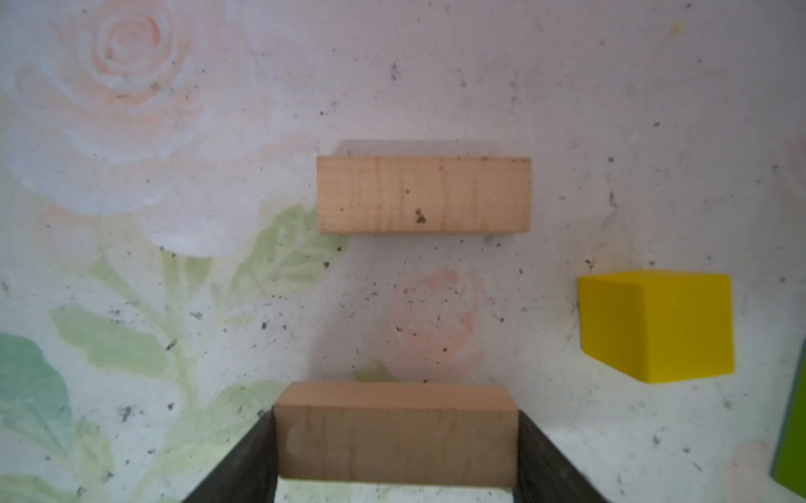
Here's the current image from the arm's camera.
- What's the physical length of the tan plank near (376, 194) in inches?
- 2.9 inches
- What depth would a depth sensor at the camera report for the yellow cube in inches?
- 3.5 inches
